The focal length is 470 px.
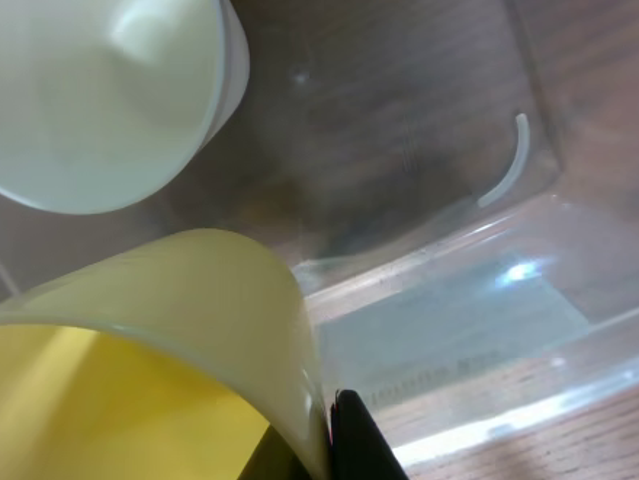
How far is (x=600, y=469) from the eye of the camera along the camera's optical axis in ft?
0.73

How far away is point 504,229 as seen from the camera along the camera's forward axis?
0.20 m

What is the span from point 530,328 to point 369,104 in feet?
0.39

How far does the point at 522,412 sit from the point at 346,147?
5.71 inches

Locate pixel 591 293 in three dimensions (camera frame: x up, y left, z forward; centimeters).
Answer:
(-2.3, -11.6, 20.1)

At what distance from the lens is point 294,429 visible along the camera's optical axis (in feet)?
0.24

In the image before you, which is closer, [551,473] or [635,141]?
[635,141]

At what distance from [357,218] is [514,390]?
107mm

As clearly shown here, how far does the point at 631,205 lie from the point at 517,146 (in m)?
0.05

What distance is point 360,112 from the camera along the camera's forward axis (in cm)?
18.7

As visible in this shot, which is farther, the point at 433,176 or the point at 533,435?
the point at 533,435

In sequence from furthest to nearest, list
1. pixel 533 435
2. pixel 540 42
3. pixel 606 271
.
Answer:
pixel 533 435
pixel 606 271
pixel 540 42

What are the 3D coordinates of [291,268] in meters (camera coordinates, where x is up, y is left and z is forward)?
(-0.012, 0.012, 0.204)

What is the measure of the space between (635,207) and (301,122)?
13.9 centimetres

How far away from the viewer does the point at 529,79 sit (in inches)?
7.11

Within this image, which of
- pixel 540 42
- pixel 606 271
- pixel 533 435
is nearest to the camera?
pixel 540 42

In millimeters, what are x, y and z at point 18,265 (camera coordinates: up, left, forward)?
(-12, 137, 211)

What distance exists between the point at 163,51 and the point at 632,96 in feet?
0.59

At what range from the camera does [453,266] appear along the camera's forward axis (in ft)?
0.66

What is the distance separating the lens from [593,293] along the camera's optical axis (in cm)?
20.1

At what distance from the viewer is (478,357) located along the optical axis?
0.691 feet

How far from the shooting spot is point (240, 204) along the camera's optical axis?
7.80 inches

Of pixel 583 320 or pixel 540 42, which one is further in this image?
pixel 583 320
